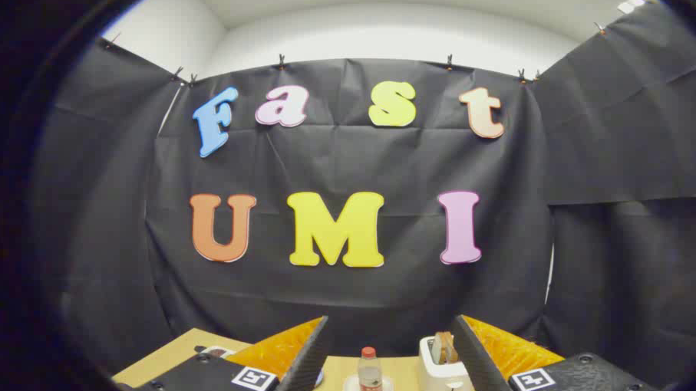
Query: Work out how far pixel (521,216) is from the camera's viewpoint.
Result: 77.7 cm
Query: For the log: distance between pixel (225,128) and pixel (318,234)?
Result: 74.7 cm
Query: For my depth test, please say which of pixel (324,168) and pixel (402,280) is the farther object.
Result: Pixel (324,168)
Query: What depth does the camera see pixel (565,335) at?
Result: 46.9 cm
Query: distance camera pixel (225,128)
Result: 105.8 cm
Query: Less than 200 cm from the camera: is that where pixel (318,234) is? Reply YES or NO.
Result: YES
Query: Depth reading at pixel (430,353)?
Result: 50.2 cm
